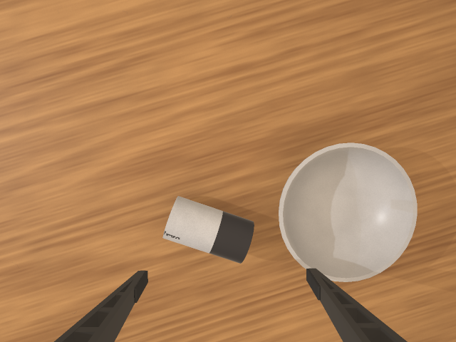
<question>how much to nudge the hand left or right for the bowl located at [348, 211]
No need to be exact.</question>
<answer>right: 98 millimetres</answer>
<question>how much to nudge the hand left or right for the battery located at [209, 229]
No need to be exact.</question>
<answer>left: 13 millimetres</answer>
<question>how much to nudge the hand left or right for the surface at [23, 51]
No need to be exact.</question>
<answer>left: 155 millimetres</answer>
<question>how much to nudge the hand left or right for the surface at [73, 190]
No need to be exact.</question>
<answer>left: 122 millimetres</answer>
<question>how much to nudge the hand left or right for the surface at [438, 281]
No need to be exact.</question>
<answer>right: 180 millimetres</answer>
